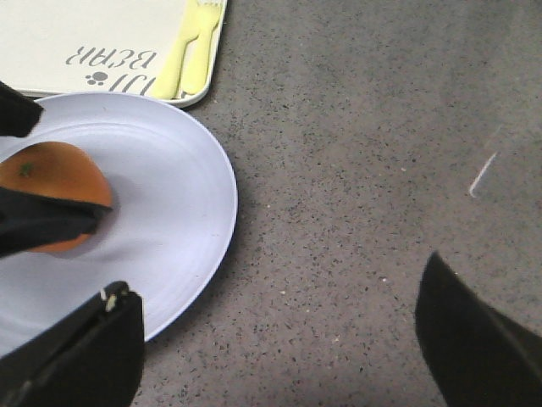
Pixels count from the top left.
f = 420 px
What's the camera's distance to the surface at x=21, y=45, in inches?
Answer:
Approximately 16.6in
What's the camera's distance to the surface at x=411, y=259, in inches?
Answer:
Approximately 12.0in
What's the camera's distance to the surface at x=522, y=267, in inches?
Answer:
Approximately 12.1in
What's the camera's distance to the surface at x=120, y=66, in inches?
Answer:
Approximately 16.2in
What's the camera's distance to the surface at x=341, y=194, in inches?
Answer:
Approximately 13.3in
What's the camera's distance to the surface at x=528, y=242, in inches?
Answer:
Approximately 12.6in
